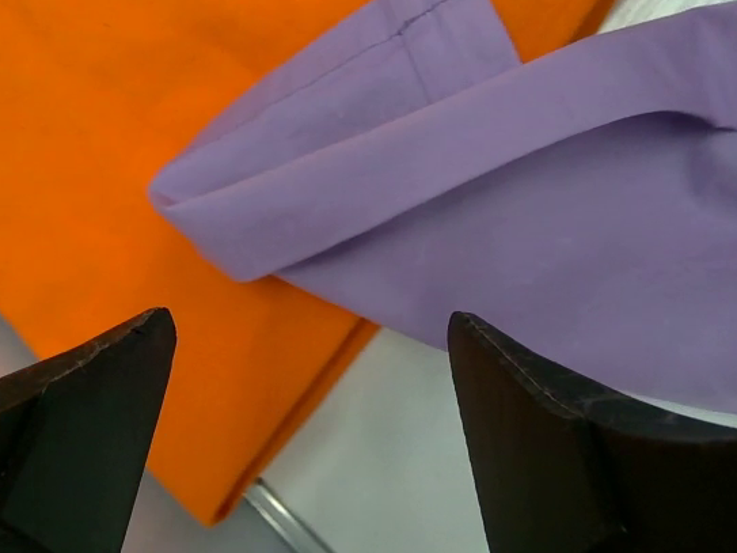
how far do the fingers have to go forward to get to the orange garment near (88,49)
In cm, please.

15.8 centimetres

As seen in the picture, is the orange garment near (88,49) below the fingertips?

No

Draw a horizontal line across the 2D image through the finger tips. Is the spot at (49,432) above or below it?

Below

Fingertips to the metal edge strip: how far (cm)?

18.4 centimetres

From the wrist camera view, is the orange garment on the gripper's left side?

Yes

